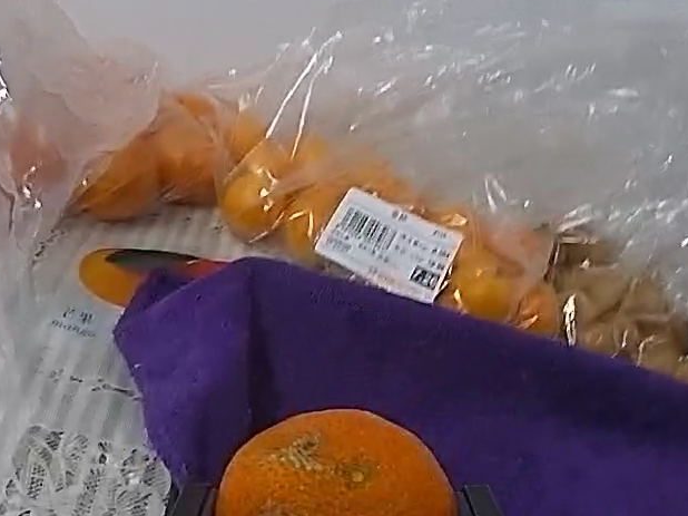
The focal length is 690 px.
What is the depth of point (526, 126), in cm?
33.0
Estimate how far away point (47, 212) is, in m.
0.240
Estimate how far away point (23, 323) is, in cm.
22.9
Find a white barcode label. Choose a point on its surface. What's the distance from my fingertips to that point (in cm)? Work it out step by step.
Where the fingertips would meet: pixel (334, 505), depth ~ 13.1 cm
White barcode label: pixel (374, 241), depth ~ 30.3 cm
Forward = object depth - fingertip depth = 30.3 - 13.1 = 17.2 cm
Right of the fingertips ~ 1.7 cm
Down from the fingertips ~ -7.3 cm
Distance = sqrt(forward**2 + right**2 + down**2) = sqrt(17.2**2 + 1.7**2 + (-7.3)**2) = 18.8 cm
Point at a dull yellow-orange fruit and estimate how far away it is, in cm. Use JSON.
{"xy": [336, 512], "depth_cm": 10.0}
